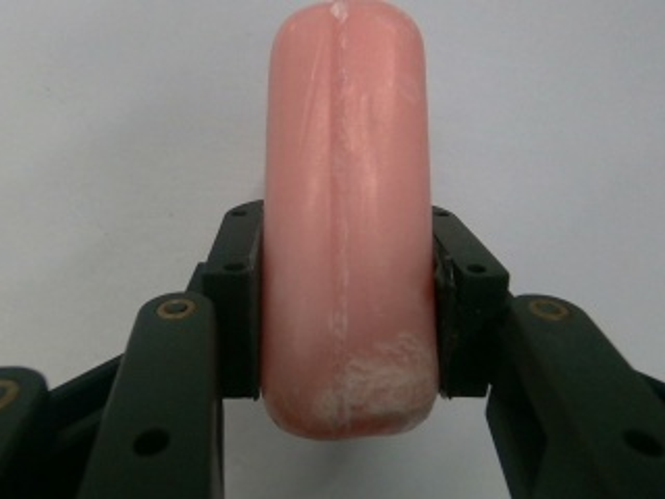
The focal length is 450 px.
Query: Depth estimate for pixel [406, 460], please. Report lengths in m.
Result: 0.132 metres
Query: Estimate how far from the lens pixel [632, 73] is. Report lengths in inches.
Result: 6.5 inches
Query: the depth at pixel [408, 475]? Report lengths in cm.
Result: 13.1 centimetres
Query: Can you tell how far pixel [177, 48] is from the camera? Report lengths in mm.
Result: 145 millimetres
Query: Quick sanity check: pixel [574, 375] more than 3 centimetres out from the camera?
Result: yes
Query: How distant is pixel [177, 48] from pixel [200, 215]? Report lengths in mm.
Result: 57 millimetres
